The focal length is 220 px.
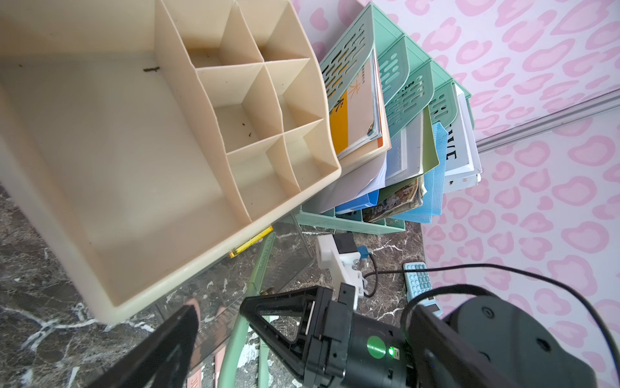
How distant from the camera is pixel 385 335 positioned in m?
0.19

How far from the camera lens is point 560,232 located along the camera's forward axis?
57.7 centimetres

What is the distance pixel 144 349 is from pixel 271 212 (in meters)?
0.11

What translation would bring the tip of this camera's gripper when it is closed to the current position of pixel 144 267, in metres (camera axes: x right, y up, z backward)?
(-0.100, 0.007, -0.042)

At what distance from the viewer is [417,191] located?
1.211 ft

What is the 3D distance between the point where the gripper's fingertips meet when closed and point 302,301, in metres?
0.12

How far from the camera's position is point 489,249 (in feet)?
2.27

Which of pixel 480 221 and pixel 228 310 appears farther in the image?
pixel 480 221

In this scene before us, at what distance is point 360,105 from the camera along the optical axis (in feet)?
0.96

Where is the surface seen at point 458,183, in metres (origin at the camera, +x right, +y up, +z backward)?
(0.323, 0.018, -0.449)

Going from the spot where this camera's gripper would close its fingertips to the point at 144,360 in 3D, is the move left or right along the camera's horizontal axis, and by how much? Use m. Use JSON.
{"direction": "left", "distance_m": 0.047}

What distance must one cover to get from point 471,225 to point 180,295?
86.8 cm

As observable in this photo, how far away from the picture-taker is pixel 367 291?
55.6 centimetres

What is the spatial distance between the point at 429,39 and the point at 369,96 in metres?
0.26

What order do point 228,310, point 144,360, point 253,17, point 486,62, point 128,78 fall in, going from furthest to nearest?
point 486,62
point 228,310
point 253,17
point 128,78
point 144,360

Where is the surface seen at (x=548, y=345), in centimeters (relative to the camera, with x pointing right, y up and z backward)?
(14.1, -8.1, -12.3)

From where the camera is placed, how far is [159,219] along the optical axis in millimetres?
148

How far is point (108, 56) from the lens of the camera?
149mm

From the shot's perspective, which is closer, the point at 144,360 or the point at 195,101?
the point at 144,360

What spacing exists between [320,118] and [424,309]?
0.17 m

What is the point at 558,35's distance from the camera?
40.2cm

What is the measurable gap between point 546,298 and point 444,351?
82.0 cm

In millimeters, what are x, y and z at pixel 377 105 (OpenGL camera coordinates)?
(96, 105, -277)

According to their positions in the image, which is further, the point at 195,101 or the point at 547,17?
the point at 547,17

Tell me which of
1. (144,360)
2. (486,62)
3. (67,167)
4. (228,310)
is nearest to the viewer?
(144,360)

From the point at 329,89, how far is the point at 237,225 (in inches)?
11.32

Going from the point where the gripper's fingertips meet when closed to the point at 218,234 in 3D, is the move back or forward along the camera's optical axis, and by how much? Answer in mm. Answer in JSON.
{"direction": "forward", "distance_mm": 71}
